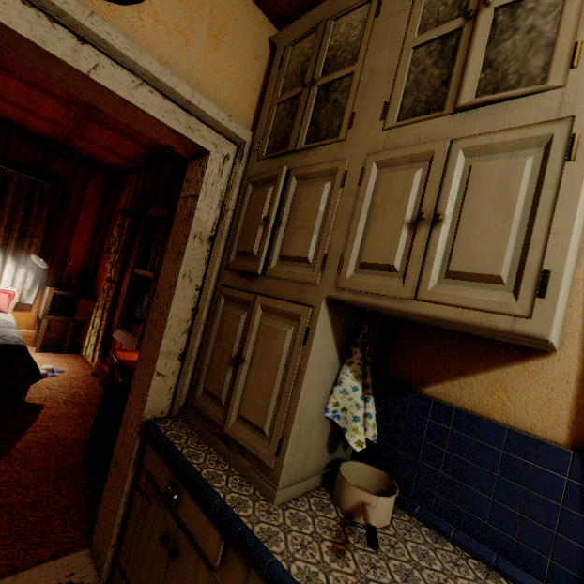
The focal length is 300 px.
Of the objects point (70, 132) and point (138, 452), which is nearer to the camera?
point (138, 452)

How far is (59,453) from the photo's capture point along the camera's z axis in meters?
2.23

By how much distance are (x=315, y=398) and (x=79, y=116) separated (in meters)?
3.97

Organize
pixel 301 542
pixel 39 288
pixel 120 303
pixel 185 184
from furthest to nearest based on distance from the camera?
pixel 39 288 > pixel 120 303 > pixel 185 184 > pixel 301 542

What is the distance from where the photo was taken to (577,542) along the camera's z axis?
2.85 feet

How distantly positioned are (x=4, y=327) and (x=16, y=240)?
4.78ft

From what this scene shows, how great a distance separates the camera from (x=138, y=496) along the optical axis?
1.35m

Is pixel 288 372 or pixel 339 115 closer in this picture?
pixel 288 372

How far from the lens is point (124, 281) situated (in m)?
3.75

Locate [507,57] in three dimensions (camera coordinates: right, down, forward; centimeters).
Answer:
(57, -62, 81)

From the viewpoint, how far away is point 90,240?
15.6ft

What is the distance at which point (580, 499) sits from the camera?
883 mm

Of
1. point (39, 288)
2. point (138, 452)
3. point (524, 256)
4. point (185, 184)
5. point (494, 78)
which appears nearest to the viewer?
point (524, 256)

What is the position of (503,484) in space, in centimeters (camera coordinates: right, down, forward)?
(71, 65, 100)

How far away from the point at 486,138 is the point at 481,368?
2.61 ft

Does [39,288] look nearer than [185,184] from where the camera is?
No

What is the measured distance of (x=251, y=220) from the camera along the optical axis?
140 cm

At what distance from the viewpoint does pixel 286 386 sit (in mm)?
1084

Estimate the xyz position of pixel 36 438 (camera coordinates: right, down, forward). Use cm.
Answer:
(-201, 115, 235)

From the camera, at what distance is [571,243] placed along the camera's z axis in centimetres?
65

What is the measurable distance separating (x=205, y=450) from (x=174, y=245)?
3.20 feet

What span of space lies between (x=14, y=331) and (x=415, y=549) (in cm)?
403

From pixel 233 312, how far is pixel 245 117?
1024mm
